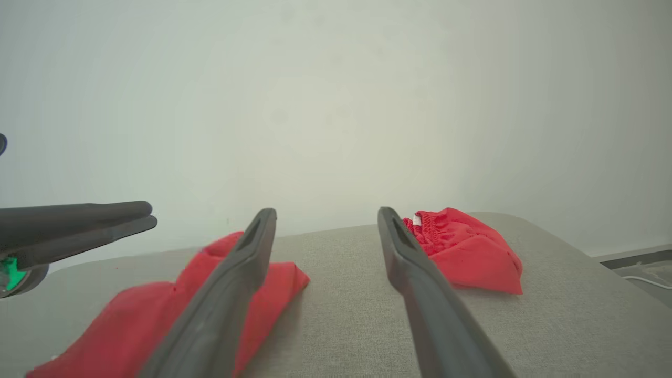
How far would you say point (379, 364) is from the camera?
233mm

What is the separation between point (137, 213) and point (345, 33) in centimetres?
51.0

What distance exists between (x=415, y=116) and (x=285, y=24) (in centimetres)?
33.5

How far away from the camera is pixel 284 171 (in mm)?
610

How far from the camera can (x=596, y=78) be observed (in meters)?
0.529

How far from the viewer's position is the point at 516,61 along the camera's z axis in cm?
53.0

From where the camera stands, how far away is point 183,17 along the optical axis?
0.524m

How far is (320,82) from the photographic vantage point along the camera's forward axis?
21.87 inches

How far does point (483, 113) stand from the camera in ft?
1.845

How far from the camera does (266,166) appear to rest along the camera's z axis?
607 mm

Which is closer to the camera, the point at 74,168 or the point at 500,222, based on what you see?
the point at 500,222

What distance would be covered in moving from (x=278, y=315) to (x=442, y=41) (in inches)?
22.94

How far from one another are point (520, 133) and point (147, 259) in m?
0.839

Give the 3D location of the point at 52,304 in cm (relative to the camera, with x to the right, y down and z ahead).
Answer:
(-47.4, 19.5, 40.7)

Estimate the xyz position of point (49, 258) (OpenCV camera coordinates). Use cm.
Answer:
(-15.2, 3.7, 13.0)

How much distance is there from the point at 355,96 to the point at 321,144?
0.129 meters

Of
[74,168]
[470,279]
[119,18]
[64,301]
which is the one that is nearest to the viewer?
[470,279]

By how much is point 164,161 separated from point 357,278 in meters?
0.537

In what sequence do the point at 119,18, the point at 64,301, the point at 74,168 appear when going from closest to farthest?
1. the point at 64,301
2. the point at 119,18
3. the point at 74,168

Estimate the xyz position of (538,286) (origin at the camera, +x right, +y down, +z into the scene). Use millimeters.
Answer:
(235, 112, 289)

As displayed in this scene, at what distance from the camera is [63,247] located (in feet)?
0.441

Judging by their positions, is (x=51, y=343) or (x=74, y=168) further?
(x=74, y=168)

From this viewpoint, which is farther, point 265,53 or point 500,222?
point 265,53
